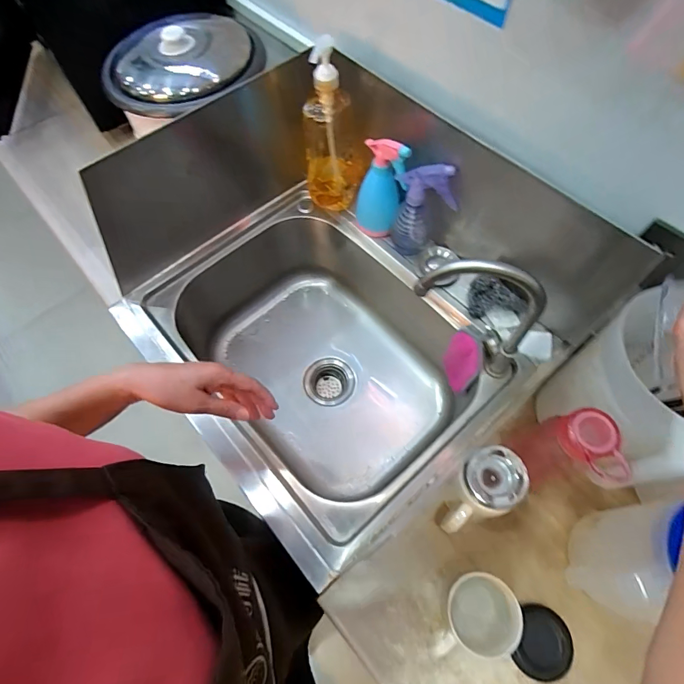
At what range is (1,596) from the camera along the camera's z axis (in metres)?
0.18

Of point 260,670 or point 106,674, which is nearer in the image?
point 106,674

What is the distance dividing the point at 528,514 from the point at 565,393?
8.10 inches

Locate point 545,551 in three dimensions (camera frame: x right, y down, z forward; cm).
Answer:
(29.6, 30.5, 60.1)

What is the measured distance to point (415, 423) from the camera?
84.6cm

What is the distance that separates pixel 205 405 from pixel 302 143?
1.813 feet

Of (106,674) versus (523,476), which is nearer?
(106,674)

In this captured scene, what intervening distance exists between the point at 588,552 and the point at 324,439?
48.6 cm

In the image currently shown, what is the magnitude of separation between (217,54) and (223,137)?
146mm

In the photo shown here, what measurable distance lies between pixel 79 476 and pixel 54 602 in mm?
78

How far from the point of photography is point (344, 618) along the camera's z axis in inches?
21.82

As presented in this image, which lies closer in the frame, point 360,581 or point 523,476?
point 523,476

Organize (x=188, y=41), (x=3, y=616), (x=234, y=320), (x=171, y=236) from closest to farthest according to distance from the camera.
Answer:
(x=3, y=616) → (x=188, y=41) → (x=171, y=236) → (x=234, y=320)

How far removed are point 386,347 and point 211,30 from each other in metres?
0.68

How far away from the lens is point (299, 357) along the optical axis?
0.96m

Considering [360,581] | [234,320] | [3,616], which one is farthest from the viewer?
[234,320]

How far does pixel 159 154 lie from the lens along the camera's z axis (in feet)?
2.33

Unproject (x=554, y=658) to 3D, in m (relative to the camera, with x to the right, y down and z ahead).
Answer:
(0.264, 0.393, 0.514)

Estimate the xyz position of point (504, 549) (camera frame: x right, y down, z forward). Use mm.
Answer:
(234, 300, 597)

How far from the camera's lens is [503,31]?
1.711 feet

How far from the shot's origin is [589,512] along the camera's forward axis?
0.61 metres

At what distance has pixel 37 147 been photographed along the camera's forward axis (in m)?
1.00

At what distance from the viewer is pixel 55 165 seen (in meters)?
0.98
